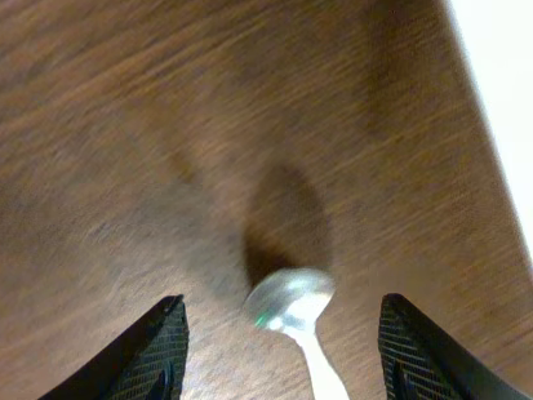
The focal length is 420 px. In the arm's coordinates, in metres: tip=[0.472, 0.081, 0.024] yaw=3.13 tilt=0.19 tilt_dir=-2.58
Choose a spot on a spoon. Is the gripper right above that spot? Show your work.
Spoon: pixel (287, 302)
Going straight down, the gripper lands at: (266, 244)
Offset right in the image ≈ 0.006 m
Offset up in the image ≈ -0.020 m
Image right, in the arm's axes = (cos(yaw), sin(yaw)) = (cos(3.13), sin(3.13)) = (-1.000, 0.012)
Image up, in the arm's axes = (-sin(yaw), cos(yaw)) = (-0.012, -1.000)
Move = offset right * image right + offset up * image up = 0.006 * (-1.000, 0.012) + (-0.020) * (-0.012, -1.000) = (-0.006, 0.020) m
New position = tip + move = (0.472, 0.081) + (-0.006, 0.020) = (0.466, 0.101) m
Distance to move = sqrt((-0.006)^2 + 0.020^2) = 0.021 m
Lined up (within 0.02 m)? 0.021 >= 0.02, so no
